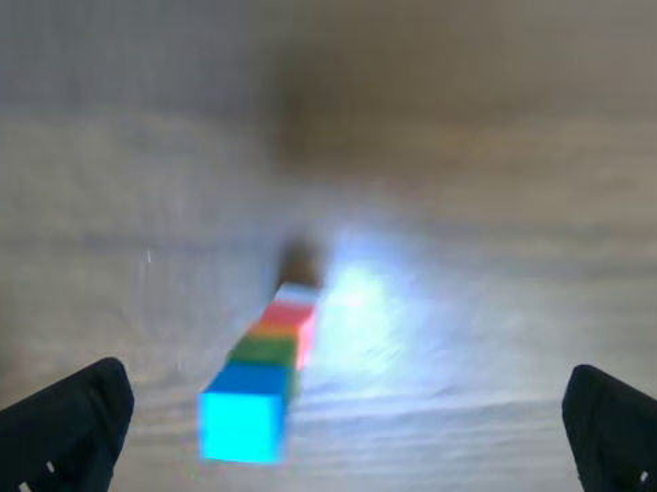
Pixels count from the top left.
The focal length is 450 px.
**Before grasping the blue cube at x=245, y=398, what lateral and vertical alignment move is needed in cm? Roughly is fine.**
left 4 cm, down 5 cm

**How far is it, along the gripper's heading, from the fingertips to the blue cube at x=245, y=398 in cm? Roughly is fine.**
4 cm

